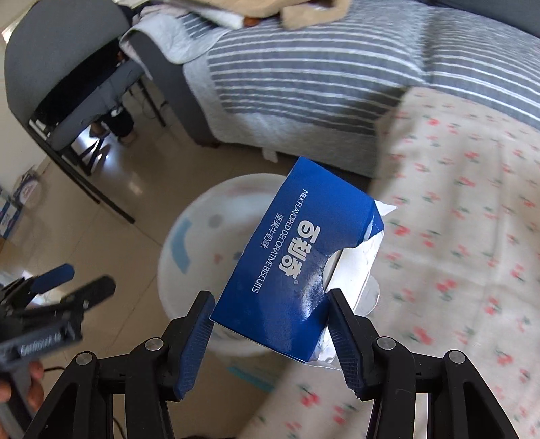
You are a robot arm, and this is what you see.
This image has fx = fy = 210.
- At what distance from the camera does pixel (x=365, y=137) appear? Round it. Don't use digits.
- Thirty-nine centimetres
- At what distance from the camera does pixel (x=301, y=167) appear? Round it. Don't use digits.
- Twelve centimetres
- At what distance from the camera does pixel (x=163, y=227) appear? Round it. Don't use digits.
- Seventy centimetres
